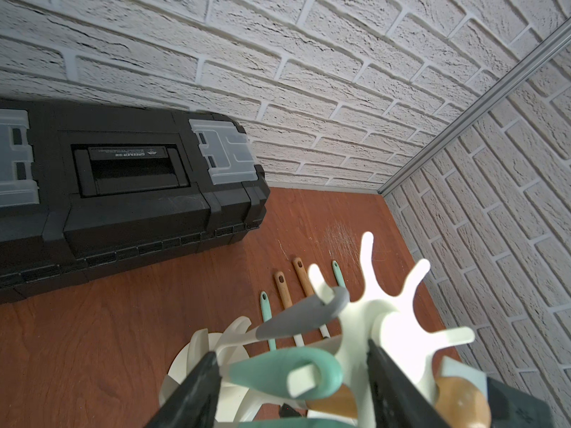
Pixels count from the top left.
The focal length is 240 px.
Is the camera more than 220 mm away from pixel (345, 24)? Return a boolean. True
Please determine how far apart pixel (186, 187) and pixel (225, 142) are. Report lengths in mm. 112 mm.
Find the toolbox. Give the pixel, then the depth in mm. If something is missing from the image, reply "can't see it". (136, 214), 317 mm
